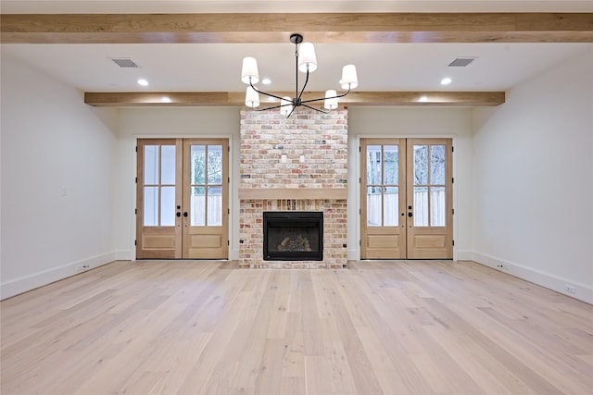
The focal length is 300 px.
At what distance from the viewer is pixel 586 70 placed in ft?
11.2

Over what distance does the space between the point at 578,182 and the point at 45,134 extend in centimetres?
680

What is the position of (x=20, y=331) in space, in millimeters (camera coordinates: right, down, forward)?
(-2392, 1166, 2561)

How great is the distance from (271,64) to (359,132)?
2412 mm

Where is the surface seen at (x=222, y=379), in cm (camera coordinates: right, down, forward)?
(-47, 117, 189)

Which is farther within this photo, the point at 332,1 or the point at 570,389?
the point at 332,1

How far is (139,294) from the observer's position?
3559 mm

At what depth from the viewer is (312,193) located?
16.1 ft

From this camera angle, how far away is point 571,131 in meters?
3.58

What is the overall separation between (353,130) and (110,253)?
16.6 feet

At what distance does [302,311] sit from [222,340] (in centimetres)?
92

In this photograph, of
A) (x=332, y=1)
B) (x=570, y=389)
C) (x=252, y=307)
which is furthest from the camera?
(x=252, y=307)

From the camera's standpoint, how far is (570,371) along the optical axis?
199 centimetres

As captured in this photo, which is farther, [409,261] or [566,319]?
[409,261]

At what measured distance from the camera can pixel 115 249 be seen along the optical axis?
556 centimetres

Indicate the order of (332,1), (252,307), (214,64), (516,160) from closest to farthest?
1. (332,1)
2. (252,307)
3. (214,64)
4. (516,160)

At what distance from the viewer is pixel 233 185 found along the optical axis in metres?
5.53

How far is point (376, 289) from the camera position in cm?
381

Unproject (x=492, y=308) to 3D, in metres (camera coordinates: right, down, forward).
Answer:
(2.07, 1.18, 3.12)

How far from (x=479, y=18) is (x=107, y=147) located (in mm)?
5785

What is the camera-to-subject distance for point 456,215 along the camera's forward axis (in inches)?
218

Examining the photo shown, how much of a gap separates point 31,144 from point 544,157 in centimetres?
674

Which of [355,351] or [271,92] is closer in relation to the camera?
[355,351]
